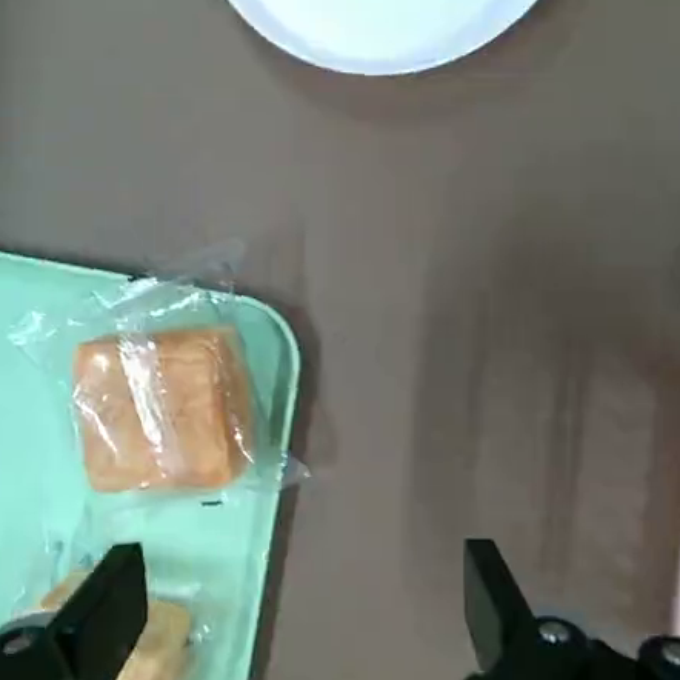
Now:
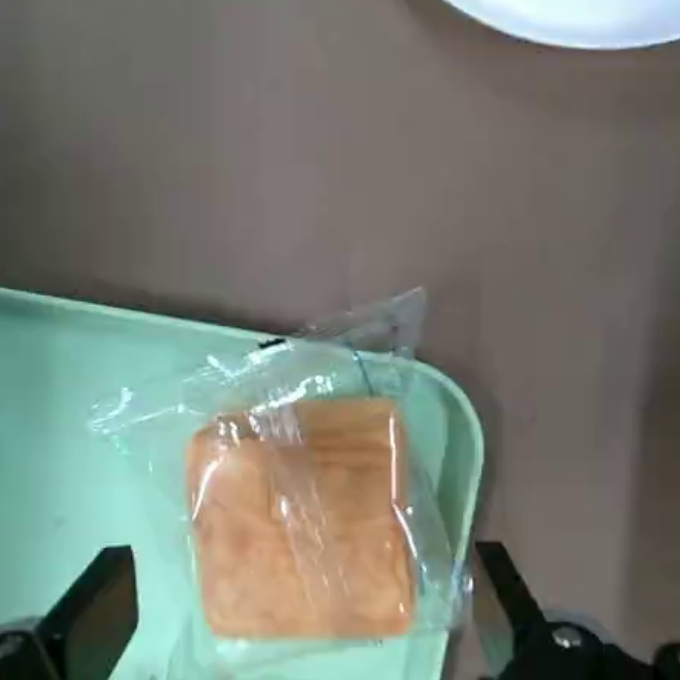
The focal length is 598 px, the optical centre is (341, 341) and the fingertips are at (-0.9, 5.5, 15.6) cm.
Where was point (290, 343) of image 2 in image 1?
[151, 280]
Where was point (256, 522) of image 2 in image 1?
[121, 406]
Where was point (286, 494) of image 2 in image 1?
[139, 383]
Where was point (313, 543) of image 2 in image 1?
[159, 420]
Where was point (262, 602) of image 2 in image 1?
[126, 463]
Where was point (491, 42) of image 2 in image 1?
[307, 69]
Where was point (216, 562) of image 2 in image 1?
[94, 436]
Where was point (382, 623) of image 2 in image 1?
[208, 476]
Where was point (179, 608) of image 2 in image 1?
[81, 488]
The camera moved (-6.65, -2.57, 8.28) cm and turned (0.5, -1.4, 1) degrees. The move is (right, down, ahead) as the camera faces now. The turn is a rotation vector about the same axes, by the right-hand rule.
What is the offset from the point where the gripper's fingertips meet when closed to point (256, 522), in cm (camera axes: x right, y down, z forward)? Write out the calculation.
Same point in image 1: (121, 406)
Lens distortion: small
Corrected for the turn = (121, 406) rotated by (-0.5, 1.4, -1) degrees = (138, 414)
Disparity in x = 138 − 256 = -118 px
Pixels from centre = 138 − 341 = -203 px
Depth = (focal length × move right − pixels from centre × move ahead) / disparity = (598 × (-6.65) − (-203) × 8.28) / (-118) = (-3976.7 − (-1680.84)) / (-118) = -2295.86 / (-118) = 19.5 cm
Right of the camera = (x − centre x) × depth / focal length = (256 − 341) × 19.5 / 598 = -2.8 cm
Down from the camera = (y − centre y) × depth / focal length = (522 − 341) × 19.5 / 598 = 5.9 cm
From the fingertips = (right, down, depth) − fingertips = (-2.8, 5.9, 19.5) − (-0.9, 5.5, 15.6) = (-1.9, 0.4, 3.9) cm
Between the fingers? no
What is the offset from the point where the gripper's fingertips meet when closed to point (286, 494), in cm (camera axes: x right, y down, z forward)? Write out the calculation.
Same point in image 1: (139, 383)
Lens distortion: small
Corrected for the turn = (139, 383) rotated by (-0.5, 1.4, -1) degrees = (156, 391)
Disparity in x = 156 − 286 = -130 px
Pixels from centre = 156 − 341 = -185 px
Depth = (focal length × move right − pixels from centre × move ahead) / disparity = (598 × (-6.65) − (-185) × 8.28) / (-130) = (-3976.7 − (-1531.8)) / (-130) = -2444.9 / (-130) = 18.8 cm
Right of the camera = (x − centre x) × depth / focal length = (286 − 341) × 18.8 / 598 = -1.7 cm
Down from the camera = (y − centre y) × depth / focal length = (494 − 341) × 18.8 / 598 = 4.8 cm
From the fingertips = (right, down, depth) − fingertips = (-1.7, 4.8, 18.8) − (-0.9, 5.5, 15.6) = (-0.8, -0.7, 3.2) cm
Between the fingers? no
